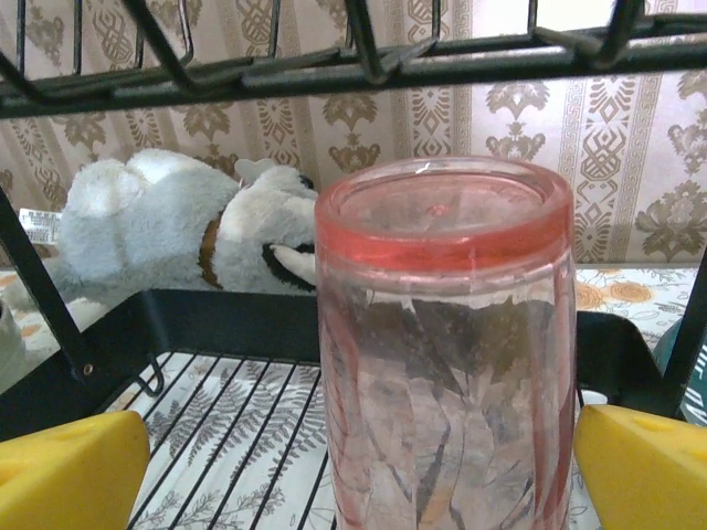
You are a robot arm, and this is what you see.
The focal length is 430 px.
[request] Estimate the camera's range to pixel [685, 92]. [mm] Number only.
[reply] 327
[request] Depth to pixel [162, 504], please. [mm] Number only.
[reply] 218
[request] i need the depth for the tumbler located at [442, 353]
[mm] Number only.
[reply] 89
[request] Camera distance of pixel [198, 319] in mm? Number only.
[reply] 271
